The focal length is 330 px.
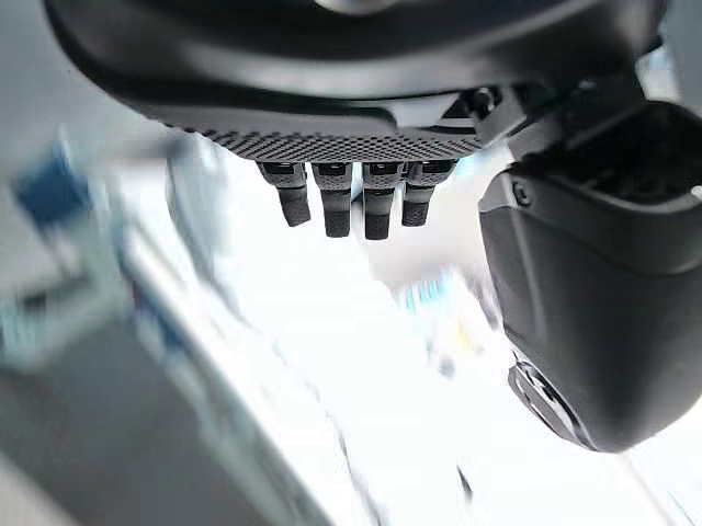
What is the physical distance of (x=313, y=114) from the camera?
0.060 meters

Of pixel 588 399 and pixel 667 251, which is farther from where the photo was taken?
pixel 588 399

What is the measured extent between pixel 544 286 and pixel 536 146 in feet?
0.096

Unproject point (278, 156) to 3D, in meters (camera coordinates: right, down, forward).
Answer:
(-0.023, -0.031, 0.086)

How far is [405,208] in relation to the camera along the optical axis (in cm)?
17.0

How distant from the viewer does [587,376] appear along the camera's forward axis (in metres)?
0.074

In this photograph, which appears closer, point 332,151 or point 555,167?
point 555,167

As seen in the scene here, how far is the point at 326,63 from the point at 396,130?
0.073 feet

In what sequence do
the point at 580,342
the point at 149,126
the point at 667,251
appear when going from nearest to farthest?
1. the point at 667,251
2. the point at 580,342
3. the point at 149,126

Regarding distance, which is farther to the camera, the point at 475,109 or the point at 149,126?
the point at 149,126

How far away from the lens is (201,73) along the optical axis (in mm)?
50

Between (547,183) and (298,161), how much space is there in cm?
6.2

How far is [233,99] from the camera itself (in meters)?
0.055

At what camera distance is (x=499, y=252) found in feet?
0.270

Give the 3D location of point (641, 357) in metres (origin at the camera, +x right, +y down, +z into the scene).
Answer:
(0.053, 0.016, 0.064)

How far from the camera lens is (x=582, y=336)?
0.229ft

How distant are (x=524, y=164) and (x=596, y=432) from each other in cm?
6.7

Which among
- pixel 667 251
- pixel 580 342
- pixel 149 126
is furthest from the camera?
pixel 149 126

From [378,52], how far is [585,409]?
88 millimetres

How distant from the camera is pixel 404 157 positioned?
8.4cm

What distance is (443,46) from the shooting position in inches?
1.86

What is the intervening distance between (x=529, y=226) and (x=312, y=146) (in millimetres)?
52

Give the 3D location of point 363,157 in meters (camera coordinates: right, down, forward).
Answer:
(-0.001, -0.031, 0.085)
